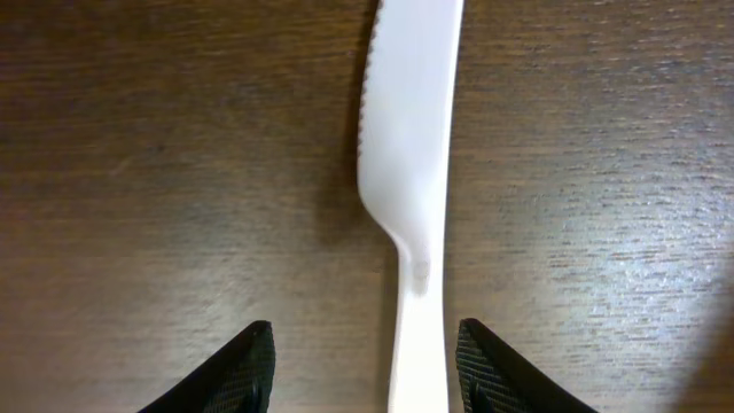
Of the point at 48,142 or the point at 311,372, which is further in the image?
the point at 311,372

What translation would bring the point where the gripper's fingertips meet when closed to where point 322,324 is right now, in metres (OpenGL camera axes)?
(-0.014, -0.005, -0.029)

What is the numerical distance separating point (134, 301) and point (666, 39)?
0.166 meters

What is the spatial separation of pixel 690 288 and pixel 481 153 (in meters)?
0.080

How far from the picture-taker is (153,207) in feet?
0.353

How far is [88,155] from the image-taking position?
10.1 cm

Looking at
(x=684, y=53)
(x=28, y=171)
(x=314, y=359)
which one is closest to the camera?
(x=684, y=53)

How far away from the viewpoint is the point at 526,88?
88mm

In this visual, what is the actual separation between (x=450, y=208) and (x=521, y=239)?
0.023m

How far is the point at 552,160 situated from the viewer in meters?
0.096

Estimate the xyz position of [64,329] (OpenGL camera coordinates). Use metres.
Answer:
(-0.109, -0.044, -0.132)

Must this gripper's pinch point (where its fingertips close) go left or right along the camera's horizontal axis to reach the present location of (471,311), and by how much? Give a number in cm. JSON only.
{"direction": "right", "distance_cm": 3.4}

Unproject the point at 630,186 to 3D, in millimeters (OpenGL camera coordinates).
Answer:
(70, 6, -98)

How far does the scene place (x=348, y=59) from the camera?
0.087 meters

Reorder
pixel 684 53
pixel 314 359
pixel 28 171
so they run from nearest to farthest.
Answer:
1. pixel 684 53
2. pixel 28 171
3. pixel 314 359

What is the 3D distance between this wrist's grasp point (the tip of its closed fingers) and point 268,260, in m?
0.039

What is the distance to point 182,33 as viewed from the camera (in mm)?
86

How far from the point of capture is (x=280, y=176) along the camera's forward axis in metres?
0.101

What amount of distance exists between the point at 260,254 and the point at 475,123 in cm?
7.2

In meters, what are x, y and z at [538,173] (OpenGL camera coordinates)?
(0.045, 0.009, -0.098)

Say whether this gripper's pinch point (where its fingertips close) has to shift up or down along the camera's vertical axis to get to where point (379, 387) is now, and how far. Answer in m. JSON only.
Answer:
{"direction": "down", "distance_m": 0.033}

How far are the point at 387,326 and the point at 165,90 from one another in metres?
0.095

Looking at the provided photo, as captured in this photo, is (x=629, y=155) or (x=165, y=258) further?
(x=165, y=258)

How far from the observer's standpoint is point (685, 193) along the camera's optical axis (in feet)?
0.322

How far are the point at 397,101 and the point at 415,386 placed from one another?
0.099 meters

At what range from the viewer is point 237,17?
84 mm
